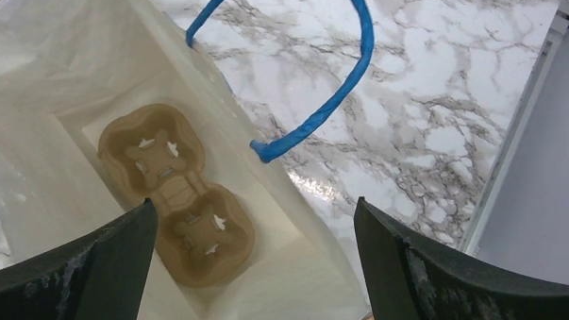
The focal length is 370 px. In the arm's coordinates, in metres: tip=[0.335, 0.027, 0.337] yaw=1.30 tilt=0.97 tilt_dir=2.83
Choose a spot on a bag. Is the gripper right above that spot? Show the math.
Bag: at (75, 50)
Spot straight below the gripper: (253, 203)
Gap right in the image ~ -0.135 m
Gap up in the image ~ 0.121 m
Image right, in the arm's axes = (cos(yaw), sin(yaw)) = (cos(1.30), sin(1.30)) = (0.267, 0.964)
Image up, in the arm's axes = (-sin(yaw), cos(yaw)) = (-0.964, 0.267)
Move = gap right * image right + gap up * image up = -0.135 * (0.267, 0.964) + 0.121 * (-0.964, 0.267) = (-0.153, -0.098) m
Target = tip + move = (0.335, 0.027) + (-0.153, -0.098) = (0.182, -0.071) m
Distance to move = sqrt((-0.153)**2 + (-0.098)**2) = 0.182 m
Lined up (within 0.02 m)? 0.182 >= 0.02, so no
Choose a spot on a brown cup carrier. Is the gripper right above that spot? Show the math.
Brown cup carrier: at (150, 147)
Spot straight below the gripper: (253, 203)
Gap right in the image ~ -0.128 m
Gap up in the image ~ 0.071 m
Image right, in the arm's axes = (cos(yaw), sin(yaw)) = (cos(1.30), sin(1.30)) = (0.267, 0.964)
Image up, in the arm's axes = (-sin(yaw), cos(yaw)) = (-0.964, 0.267)
Move = gap right * image right + gap up * image up = -0.128 * (0.267, 0.964) + 0.071 * (-0.964, 0.267) = (-0.103, -0.104) m
Target = tip + move = (0.335, 0.027) + (-0.103, -0.104) = (0.232, -0.077) m
Distance to move = sqrt((-0.103)**2 + (-0.104)**2) = 0.146 m
Lined up (within 0.02 m)? 0.146 >= 0.02, so no
